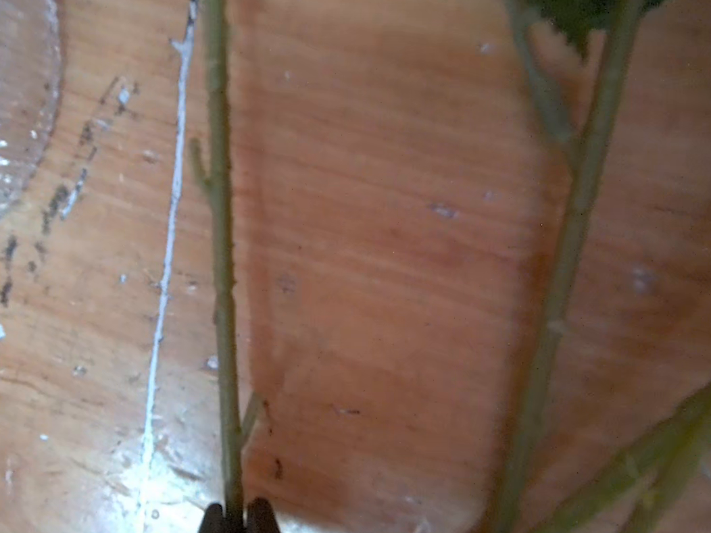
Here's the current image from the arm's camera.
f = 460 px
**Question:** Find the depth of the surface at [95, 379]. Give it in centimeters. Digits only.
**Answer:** 9.5

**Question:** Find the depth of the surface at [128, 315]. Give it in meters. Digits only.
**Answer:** 0.094

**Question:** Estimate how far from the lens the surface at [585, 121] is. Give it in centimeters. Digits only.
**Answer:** 9.6

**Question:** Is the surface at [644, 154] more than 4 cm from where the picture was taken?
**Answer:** yes

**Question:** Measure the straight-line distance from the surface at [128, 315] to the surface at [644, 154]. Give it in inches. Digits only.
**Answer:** 4.1

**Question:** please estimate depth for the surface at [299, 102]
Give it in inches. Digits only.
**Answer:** 3.6

